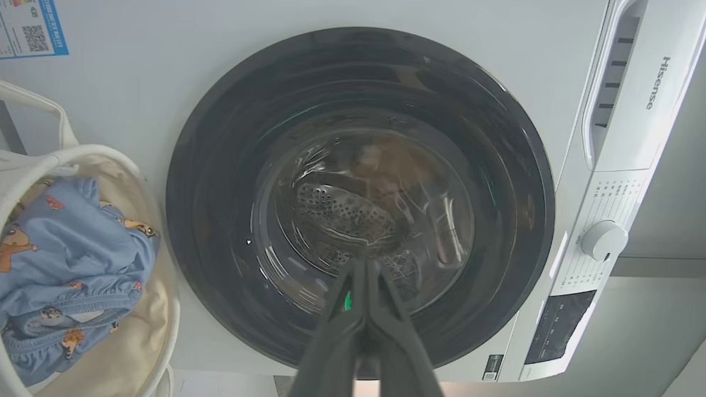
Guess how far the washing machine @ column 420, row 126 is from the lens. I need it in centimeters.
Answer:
About 42.2 centimeters from the camera.
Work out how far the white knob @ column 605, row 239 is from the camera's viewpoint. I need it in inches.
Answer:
It's 18.0 inches away.
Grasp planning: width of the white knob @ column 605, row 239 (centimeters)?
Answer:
I'd say 5.0 centimeters.
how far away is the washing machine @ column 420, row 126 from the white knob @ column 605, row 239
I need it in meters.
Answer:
Estimated: 0.288 meters.
